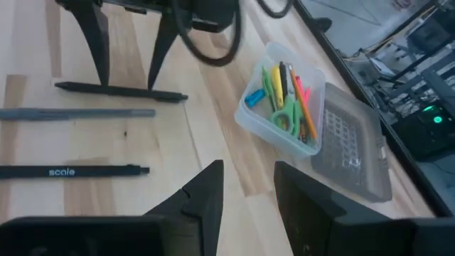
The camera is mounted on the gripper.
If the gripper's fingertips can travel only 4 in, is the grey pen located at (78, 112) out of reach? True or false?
True.

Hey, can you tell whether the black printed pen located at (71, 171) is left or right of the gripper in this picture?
left

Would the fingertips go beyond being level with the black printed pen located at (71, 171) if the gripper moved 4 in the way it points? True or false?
True.

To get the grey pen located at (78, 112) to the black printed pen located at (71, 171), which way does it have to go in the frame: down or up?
down

